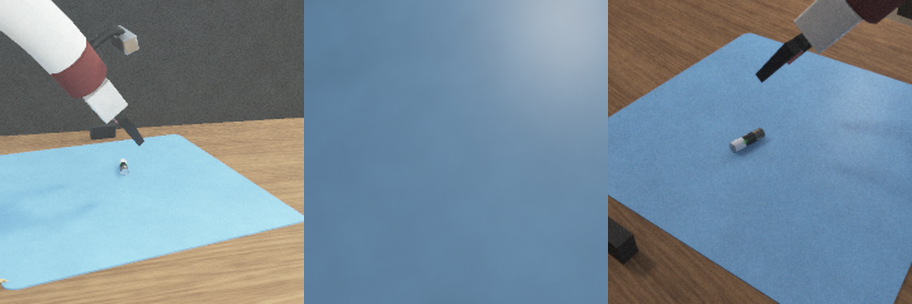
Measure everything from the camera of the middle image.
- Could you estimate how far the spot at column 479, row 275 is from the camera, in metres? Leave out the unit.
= 0.240
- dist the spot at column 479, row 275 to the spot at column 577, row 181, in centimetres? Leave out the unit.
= 6.1
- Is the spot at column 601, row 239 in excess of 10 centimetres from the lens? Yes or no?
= yes
